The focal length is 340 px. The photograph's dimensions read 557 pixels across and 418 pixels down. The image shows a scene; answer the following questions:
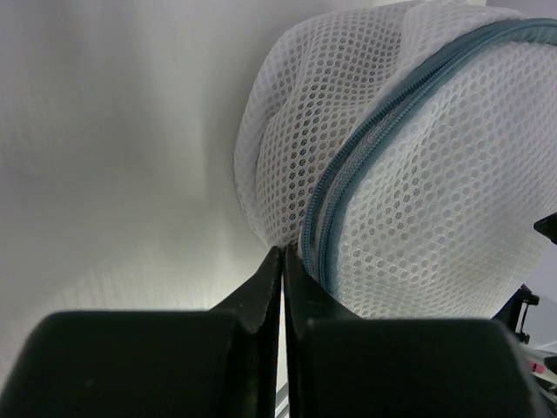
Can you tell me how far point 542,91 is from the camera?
0.12 metres

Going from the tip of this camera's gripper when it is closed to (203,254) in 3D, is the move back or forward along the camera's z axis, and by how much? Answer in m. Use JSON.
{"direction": "forward", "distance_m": 0.023}

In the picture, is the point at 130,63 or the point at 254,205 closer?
the point at 130,63

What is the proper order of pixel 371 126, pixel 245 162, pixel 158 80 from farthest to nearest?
pixel 245 162 > pixel 158 80 > pixel 371 126

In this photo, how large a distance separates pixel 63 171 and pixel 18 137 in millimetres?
16

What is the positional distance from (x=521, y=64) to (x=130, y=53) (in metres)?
0.14

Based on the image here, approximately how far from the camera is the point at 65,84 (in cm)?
10.8

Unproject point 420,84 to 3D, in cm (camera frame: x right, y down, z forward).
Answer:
(4.4, -4.1, 10.9)

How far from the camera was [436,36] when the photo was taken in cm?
11.5

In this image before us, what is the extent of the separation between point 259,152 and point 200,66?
0.147ft

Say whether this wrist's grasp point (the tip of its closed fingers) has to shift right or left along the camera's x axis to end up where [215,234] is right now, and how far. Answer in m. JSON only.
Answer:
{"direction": "left", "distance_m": 0.033}

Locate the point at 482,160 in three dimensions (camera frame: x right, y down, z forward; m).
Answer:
(0.071, -0.018, 0.120)

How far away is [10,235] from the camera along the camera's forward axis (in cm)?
10.5

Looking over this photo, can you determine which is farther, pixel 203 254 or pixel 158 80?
pixel 203 254

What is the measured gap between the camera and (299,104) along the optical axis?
5.38 inches

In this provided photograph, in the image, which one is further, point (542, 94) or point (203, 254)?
point (203, 254)

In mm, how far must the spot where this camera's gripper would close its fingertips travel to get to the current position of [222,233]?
44

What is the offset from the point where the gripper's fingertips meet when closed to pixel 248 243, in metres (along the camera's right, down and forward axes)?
(-0.019, 0.000, 0.049)

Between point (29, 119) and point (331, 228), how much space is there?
0.10 meters

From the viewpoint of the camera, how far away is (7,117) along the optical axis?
0.10m

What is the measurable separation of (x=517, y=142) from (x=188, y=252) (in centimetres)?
14.5

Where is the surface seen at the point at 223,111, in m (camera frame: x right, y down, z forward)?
(-0.029, -0.047, 0.163)

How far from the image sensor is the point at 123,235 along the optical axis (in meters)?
0.14

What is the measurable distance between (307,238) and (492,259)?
8.0 centimetres

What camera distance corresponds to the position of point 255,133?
158 millimetres

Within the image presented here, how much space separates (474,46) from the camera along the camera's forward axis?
0.360 feet

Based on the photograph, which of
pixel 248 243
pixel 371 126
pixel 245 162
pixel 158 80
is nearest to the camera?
pixel 371 126
